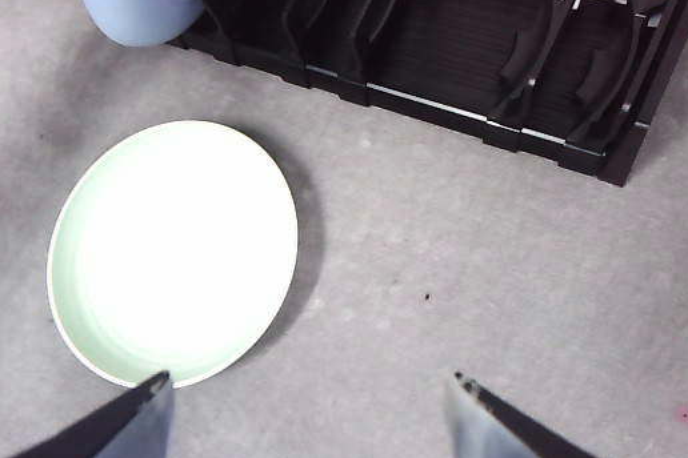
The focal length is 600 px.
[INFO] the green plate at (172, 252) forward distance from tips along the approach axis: 316 millimetres
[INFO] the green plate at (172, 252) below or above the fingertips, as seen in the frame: above
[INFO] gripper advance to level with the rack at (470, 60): 327 millimetres
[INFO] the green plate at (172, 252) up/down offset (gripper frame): 80 millimetres down
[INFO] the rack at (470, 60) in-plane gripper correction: 105 millimetres to the right and 57 millimetres up
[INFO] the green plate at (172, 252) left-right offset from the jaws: 111 millimetres to the left
